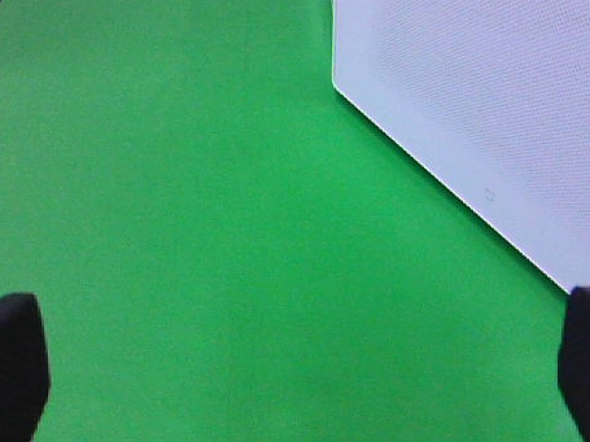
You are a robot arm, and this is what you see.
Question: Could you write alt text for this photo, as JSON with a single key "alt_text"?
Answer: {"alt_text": "A plain green surface with a pale, finely textured panel at the upper right and dark gripper tips at both sides."}

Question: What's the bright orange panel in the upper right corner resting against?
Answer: The panel in the upper right corner isn't orange; it's a pale whitish colour.

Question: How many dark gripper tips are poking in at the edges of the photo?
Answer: There are two dark gripper tips, one on each side.

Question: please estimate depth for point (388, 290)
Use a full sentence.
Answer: The scene depth at point (388, 290) is 431mm.

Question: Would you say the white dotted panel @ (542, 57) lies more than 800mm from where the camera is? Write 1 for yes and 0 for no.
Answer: 0

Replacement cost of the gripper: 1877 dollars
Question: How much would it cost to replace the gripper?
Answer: Replacing the gripper would cost 1877 dollars.

